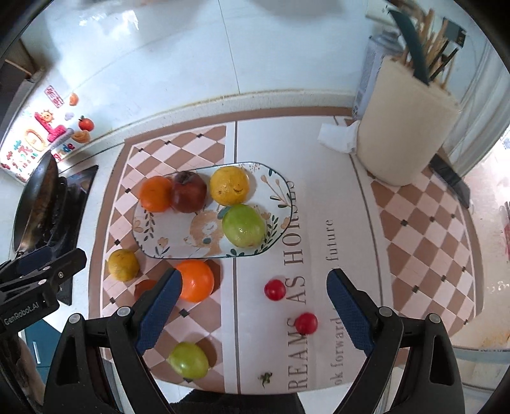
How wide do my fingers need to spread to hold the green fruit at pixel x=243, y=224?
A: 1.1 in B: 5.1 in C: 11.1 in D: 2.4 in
D
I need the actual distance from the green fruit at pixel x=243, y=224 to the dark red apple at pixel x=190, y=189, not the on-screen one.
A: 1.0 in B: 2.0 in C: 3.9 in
C
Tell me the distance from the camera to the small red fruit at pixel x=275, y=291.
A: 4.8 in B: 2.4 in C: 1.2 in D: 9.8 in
D
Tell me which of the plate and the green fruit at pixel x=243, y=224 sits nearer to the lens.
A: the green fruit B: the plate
A
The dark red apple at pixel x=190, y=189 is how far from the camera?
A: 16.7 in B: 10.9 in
B
